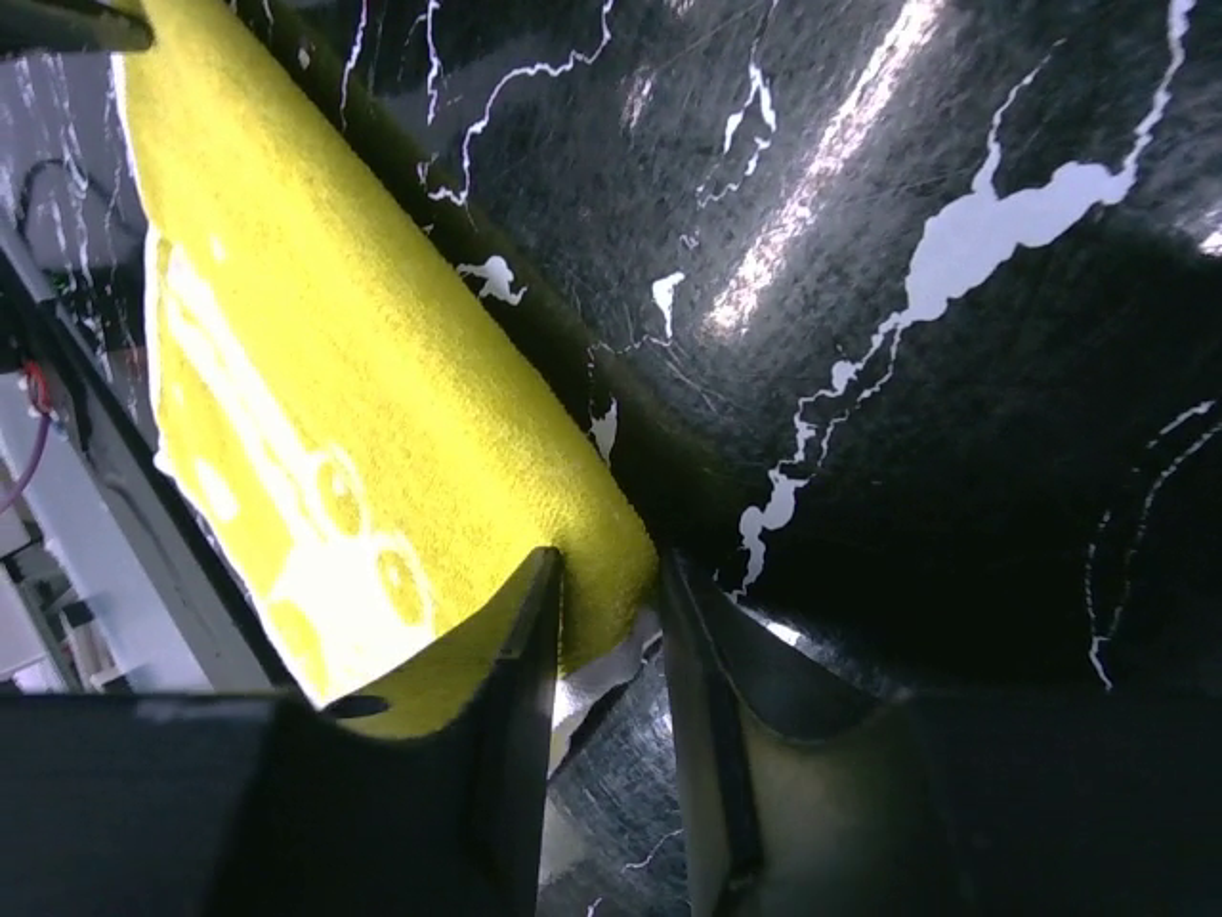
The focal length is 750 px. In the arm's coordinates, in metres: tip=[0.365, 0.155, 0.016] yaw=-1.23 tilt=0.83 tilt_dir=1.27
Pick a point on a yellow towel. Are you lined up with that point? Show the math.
Yellow towel: at (375, 457)
Spot straight below the gripper: (609, 564)
Offset right in the picture ~ -0.091 m
Offset up in the picture ~ -0.003 m
Picture right, in the arm's axes = (cos(yaw), sin(yaw)) = (cos(-1.23), sin(-1.23)) = (0.334, -0.942)
Picture up, in the arm's axes = (-sin(yaw), cos(yaw)) = (0.942, 0.334)
Move = offset right * picture right + offset up * picture up = -0.091 * (0.334, -0.942) + (-0.003) * (0.942, 0.334) = (-0.033, 0.085) m
New position = tip + move = (0.365, 0.155) + (-0.033, 0.085) = (0.332, 0.240) m
Length of the move = sqrt((-0.033)**2 + 0.085**2) = 0.091 m
Lined up (within 0.02 m)? 0.091 >= 0.02, so no
